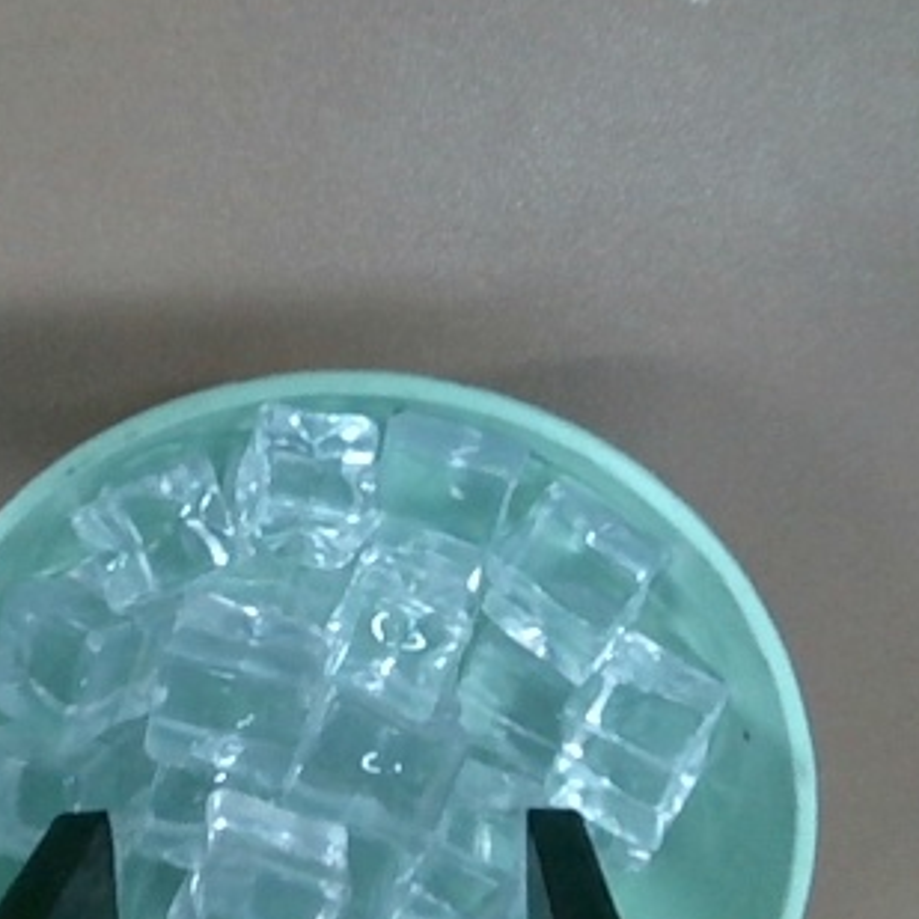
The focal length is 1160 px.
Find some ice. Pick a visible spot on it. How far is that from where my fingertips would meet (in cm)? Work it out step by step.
Where the fingertips would meet: pixel (317, 864), depth ≈ 16.4 cm
Ice: pixel (304, 477), depth ≈ 17.0 cm
Forward = object depth − fingertip depth = 17.0 − 16.4 = 0.6 cm
Right of the fingertips ≈ -0.2 cm
Down from the fingertips ≈ -5.5 cm
Distance = √(forward² + right² + down²) = √(0.6² + (-0.2)² + (-5.5)²) = 5.5 cm
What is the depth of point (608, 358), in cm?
20.4
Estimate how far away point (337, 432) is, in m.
0.167
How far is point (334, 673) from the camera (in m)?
0.176
